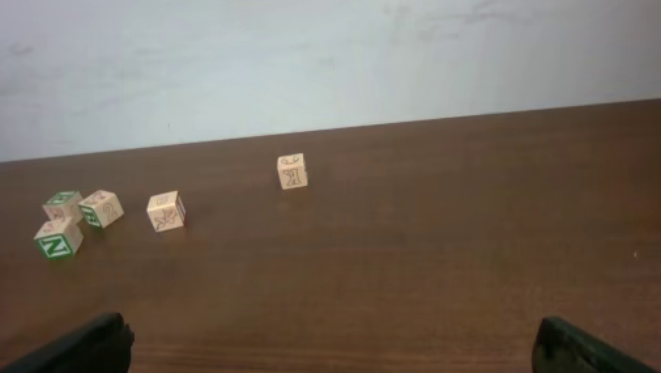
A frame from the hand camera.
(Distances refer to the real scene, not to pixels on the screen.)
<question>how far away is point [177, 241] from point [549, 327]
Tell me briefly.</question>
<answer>The straight-line distance between point [549, 327] and point [177, 241] is 40.7 centimetres.</answer>
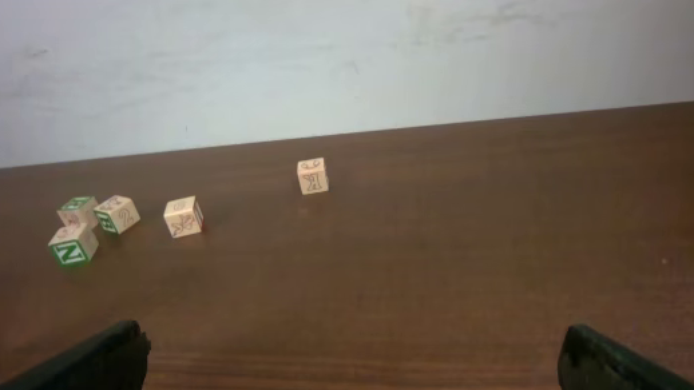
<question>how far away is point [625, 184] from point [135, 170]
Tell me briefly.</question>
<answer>The straight-line distance between point [135, 170] and point [625, 184] is 62.2 centimetres.</answer>
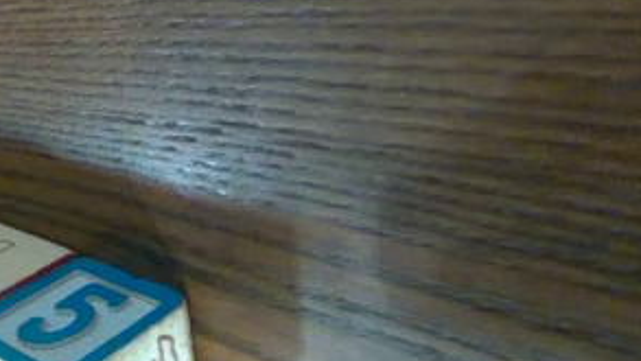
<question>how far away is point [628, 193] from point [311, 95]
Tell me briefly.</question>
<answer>The straight-line distance between point [311, 95] and point [628, 193] is 3.8 centimetres.</answer>
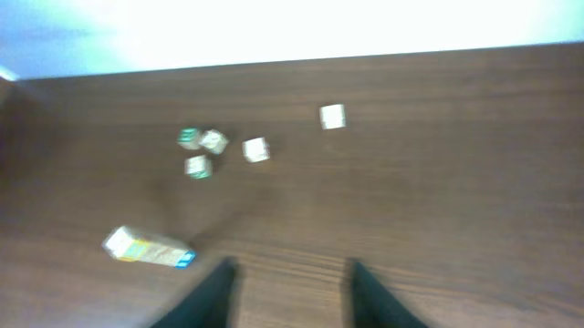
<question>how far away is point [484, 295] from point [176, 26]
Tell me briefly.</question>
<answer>The straight-line distance between point [176, 26] and point [484, 295] is 67.8 centimetres.</answer>
